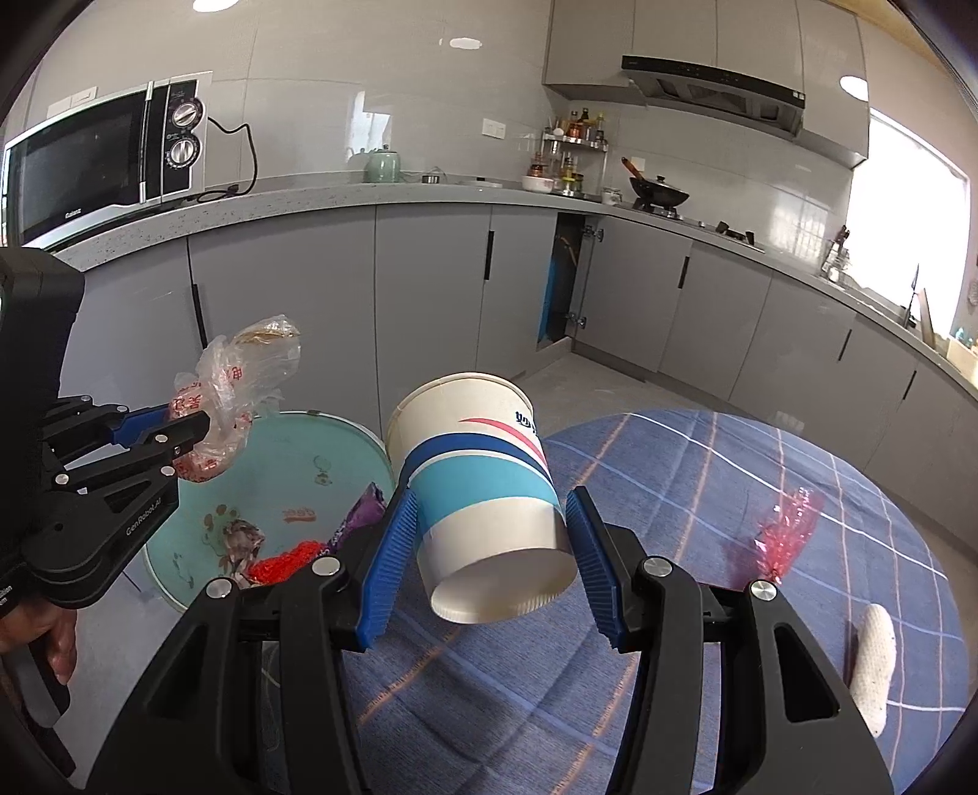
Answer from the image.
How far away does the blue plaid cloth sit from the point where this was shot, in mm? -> 134 mm
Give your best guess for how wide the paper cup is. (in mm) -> 47 mm
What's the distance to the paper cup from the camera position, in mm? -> 99 mm
